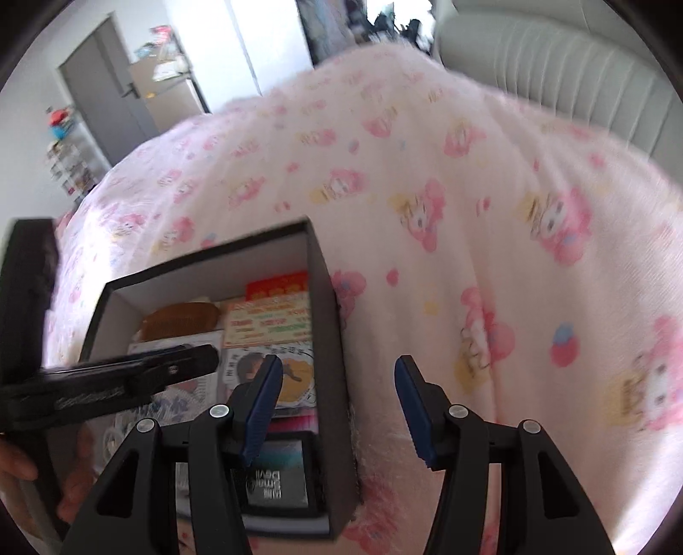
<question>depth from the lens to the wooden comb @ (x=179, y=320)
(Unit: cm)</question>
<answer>27.1</answer>
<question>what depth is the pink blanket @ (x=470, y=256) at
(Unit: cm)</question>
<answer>24.9</answer>
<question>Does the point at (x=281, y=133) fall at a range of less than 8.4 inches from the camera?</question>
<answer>nope</answer>
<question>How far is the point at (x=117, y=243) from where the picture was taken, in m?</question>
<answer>0.441</answer>
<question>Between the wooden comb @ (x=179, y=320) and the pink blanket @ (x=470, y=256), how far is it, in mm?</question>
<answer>332</answer>
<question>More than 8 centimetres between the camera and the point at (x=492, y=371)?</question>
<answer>yep</answer>
